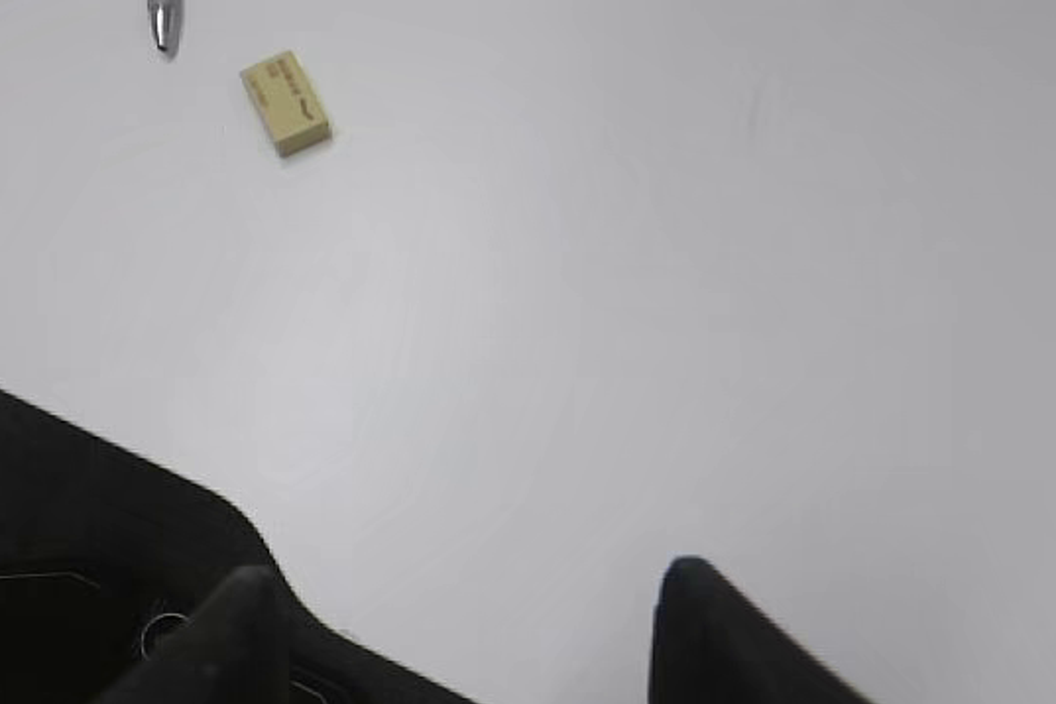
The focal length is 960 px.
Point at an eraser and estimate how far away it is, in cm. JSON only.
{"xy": [286, 103], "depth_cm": 34.7}
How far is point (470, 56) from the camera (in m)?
0.363
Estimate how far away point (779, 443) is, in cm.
33.2
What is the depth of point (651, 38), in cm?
36.4
